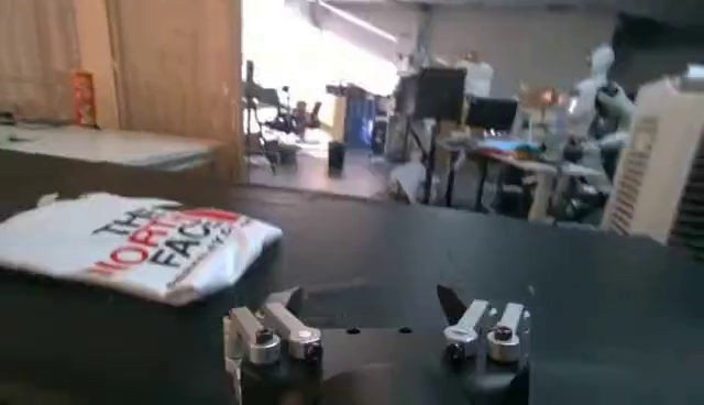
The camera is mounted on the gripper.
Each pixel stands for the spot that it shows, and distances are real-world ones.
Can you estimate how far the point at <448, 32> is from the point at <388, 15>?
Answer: 3 feet
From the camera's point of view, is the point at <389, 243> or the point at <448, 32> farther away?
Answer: the point at <448, 32>
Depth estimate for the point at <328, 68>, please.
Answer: 20 feet
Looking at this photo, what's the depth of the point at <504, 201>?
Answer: 13 feet
